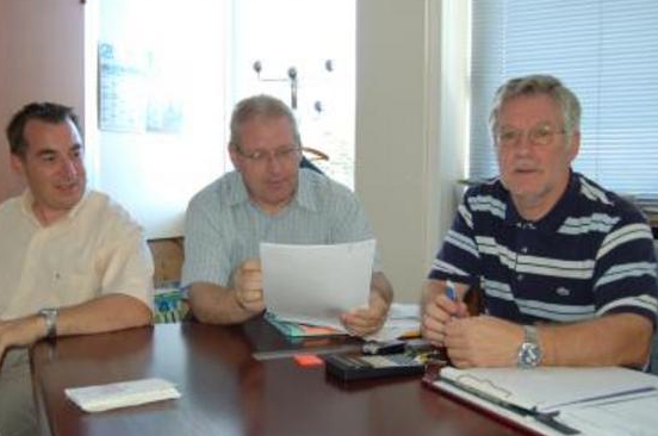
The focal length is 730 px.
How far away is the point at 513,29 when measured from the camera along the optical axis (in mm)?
3322

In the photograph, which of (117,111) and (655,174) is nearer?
(655,174)

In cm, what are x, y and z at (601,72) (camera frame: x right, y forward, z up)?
(113, 310, 61)

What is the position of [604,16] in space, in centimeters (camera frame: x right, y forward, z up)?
(114, 309, 83)

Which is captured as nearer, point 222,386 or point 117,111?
point 222,386

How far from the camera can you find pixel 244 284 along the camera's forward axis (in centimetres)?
156

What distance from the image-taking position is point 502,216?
5.91ft

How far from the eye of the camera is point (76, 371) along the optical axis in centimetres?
126

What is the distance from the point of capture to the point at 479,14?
134 inches

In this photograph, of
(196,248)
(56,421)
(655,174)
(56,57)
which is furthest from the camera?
(56,57)

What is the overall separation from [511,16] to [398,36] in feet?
1.66

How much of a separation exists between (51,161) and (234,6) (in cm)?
317

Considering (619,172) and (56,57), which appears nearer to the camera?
(619,172)

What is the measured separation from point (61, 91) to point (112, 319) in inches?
95.3

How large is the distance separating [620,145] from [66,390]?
258cm

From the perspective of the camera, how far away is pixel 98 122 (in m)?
3.96

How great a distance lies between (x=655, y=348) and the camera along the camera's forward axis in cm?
199

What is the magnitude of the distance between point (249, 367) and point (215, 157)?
370 cm

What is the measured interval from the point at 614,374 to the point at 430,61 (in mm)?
2314

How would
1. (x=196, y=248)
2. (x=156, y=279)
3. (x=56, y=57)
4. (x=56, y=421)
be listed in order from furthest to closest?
(x=156, y=279)
(x=56, y=57)
(x=196, y=248)
(x=56, y=421)

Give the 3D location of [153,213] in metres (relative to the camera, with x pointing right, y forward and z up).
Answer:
(-1.07, 4.39, 0.03)

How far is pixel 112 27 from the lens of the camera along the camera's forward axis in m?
4.03

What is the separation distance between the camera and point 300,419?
102 cm
